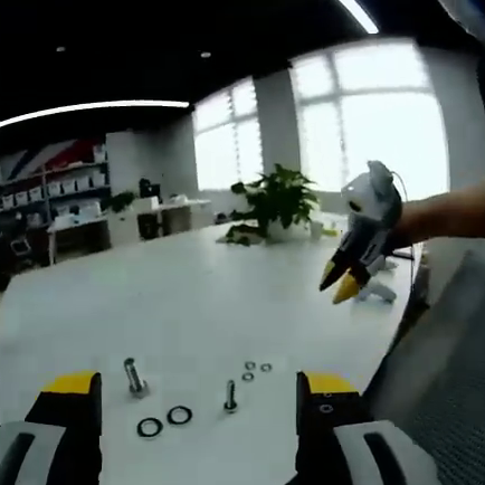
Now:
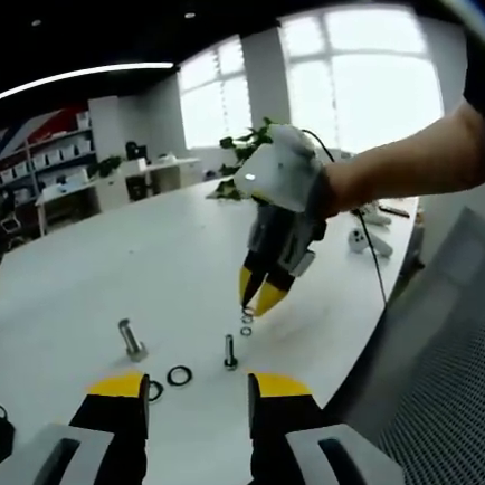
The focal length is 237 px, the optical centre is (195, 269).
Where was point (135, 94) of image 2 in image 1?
[151, 132]
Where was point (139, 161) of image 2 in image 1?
[151, 199]
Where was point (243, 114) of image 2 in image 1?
[254, 158]
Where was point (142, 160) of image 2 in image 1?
[154, 198]
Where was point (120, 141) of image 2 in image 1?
[134, 177]
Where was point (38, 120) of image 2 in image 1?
[56, 147]
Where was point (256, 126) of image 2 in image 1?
[267, 172]
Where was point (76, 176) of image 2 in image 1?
[89, 207]
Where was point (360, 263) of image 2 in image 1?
[363, 309]
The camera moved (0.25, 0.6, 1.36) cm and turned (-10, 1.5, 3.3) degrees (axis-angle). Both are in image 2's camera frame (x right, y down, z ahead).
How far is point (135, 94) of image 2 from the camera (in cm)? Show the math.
Same point in image 1: (151, 132)
Lens distortion: too large to triangulate
Depth by eye ≈ 443.8 cm
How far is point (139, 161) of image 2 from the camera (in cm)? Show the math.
Same point in image 1: (151, 199)
Lens distortion: too large to triangulate
Depth by eye ≈ 290.4 cm
